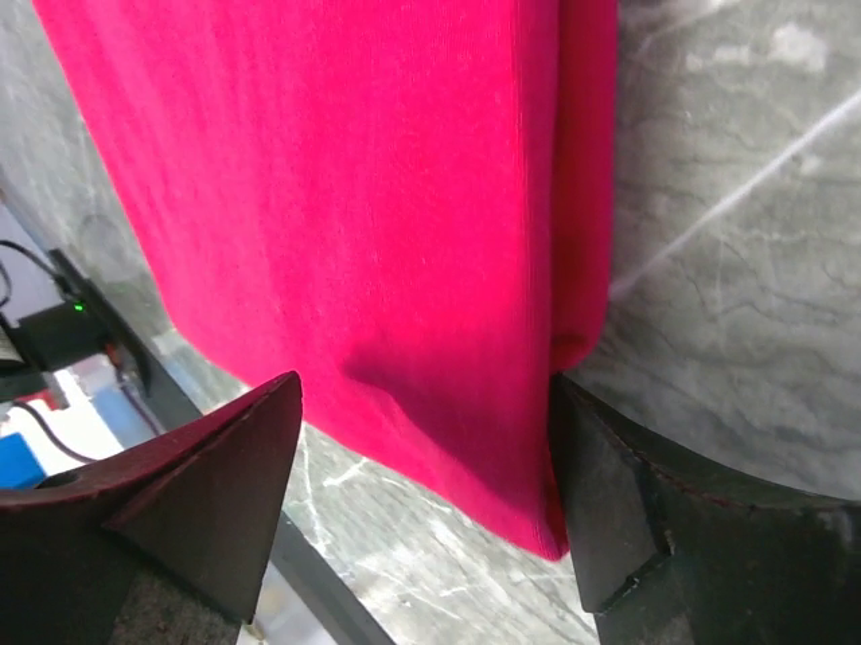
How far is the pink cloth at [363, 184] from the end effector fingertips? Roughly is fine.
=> 0.06 meters
